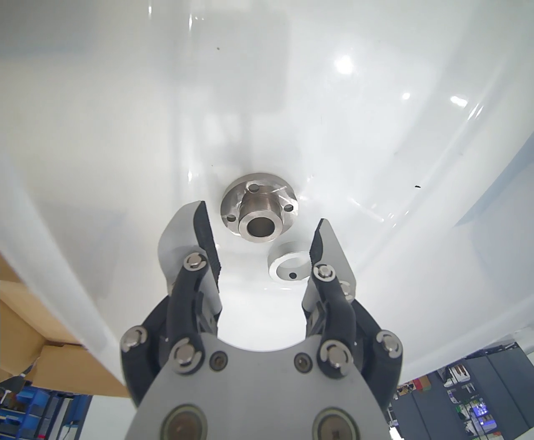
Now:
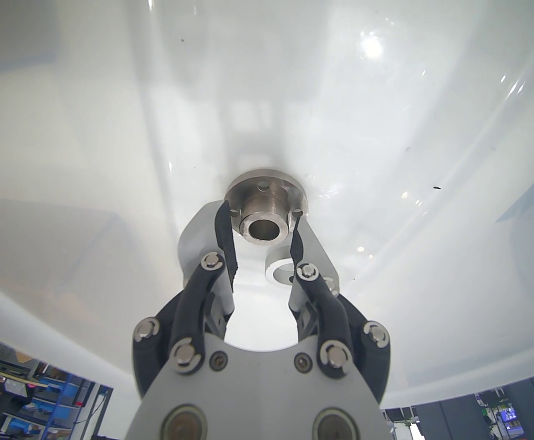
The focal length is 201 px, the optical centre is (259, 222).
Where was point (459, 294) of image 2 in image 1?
[435, 287]
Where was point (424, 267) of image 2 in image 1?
[405, 261]
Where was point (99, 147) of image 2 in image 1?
[112, 142]
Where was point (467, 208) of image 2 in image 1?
[441, 205]
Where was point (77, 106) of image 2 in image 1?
[96, 99]
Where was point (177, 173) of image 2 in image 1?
[189, 171]
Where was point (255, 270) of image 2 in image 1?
[257, 267]
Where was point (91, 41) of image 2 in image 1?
[122, 37]
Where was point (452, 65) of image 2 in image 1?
[431, 85]
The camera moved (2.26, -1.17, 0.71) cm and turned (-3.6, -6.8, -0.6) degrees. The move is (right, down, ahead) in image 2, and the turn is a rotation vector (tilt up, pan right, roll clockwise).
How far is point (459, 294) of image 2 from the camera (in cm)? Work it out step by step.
Same point in image 1: (435, 287)
Lens distortion: too large to triangulate
Depth ≈ 21.9 cm
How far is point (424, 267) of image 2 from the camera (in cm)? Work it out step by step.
Same point in image 1: (405, 261)
Lens distortion: too large to triangulate
Depth ≈ 18.2 cm
